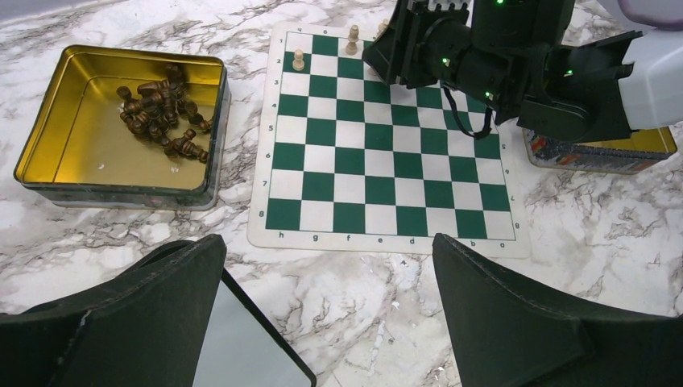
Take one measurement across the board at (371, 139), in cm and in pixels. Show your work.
True span: about 32.7 cm
Edge pixels: (259, 134), (506, 146)
Span in pixels = sqrt((506 - 259)^2 + (146 - 134)^2) = 247 px
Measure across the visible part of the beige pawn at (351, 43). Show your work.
True span: about 4.1 cm
Edge pixels: (351, 55), (353, 25)
Span in pixels = sqrt((353 - 351)^2 + (55 - 25)^2) = 30 px
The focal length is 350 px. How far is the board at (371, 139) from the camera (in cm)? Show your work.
Depth = focal length * true span / span in pixels = 350 * 32.7 / 247 = 46.3 cm
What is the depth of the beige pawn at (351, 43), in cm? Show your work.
Depth = focal length * true span / span in pixels = 350 * 4.1 / 30 = 47.8 cm
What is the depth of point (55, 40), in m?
0.442
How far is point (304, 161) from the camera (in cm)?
42.1
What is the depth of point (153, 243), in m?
0.361
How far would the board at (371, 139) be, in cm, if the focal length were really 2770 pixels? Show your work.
Depth = focal length * true span / span in pixels = 2770 * 32.7 / 247 = 366.7 cm
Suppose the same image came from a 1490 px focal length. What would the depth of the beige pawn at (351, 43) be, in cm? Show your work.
Depth = focal length * true span / span in pixels = 1490 * 4.1 / 30 = 203.6 cm
